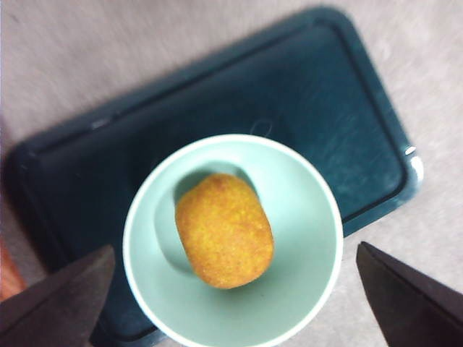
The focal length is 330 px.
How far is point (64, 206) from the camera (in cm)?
22.4
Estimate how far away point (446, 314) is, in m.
0.08
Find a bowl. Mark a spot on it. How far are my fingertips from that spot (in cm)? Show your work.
Where the fingertips would meet: at (239, 252), depth: about 12.3 cm
Bowl: at (307, 267), depth: about 20.9 cm
Ahead = object depth - fingertip depth = 20.9 - 12.3 = 8.6 cm
Right of the fingertips: about 4.3 cm
Down from the fingertips: about 3.0 cm
Total distance = sqrt(ahead^2 + right^2 + down^2) = sqrt(8.6^2 + 4.3^2 + 3.0^2) = 10.1 cm
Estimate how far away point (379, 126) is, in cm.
25.3
